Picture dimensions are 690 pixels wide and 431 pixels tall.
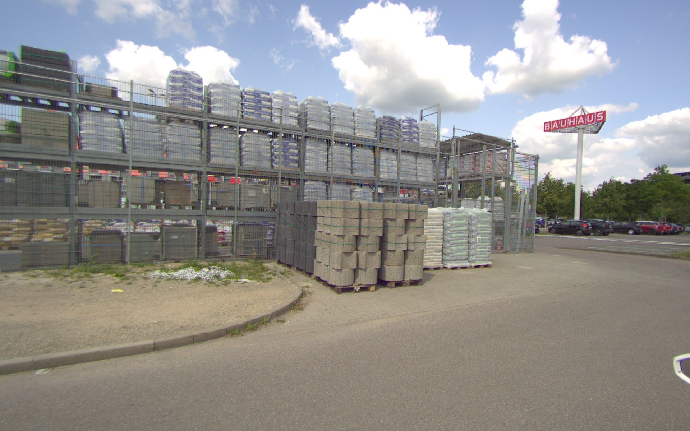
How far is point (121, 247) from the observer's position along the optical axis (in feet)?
28.0

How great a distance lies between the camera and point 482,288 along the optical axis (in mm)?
7090

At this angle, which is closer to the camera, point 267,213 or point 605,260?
point 267,213

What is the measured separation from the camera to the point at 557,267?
33.4 ft

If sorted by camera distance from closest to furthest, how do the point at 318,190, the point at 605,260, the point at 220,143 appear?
the point at 220,143, the point at 318,190, the point at 605,260

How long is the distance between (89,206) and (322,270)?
575 centimetres

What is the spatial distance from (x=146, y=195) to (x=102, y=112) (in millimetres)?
2062

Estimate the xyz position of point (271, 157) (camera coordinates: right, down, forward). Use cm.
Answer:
(-223, -171, 1038)

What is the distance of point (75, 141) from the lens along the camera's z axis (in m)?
8.76

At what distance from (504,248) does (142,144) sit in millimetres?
13331

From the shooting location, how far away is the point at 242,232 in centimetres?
999

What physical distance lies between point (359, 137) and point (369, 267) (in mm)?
6249

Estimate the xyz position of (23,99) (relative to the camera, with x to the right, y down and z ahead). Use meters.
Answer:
(-7.64, -2.69, 8.33)

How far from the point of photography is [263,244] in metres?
10.3

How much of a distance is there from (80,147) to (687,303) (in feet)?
41.2

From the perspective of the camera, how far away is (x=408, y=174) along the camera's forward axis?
12938mm

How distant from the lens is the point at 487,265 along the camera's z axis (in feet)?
33.7

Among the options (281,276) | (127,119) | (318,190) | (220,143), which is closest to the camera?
(281,276)

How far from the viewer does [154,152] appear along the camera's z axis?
8761mm

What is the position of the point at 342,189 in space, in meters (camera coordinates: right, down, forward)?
(-0.18, -0.90, 11.57)

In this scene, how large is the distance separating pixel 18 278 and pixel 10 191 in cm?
244

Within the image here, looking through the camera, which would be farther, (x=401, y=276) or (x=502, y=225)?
(x=502, y=225)

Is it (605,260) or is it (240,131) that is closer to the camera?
(240,131)
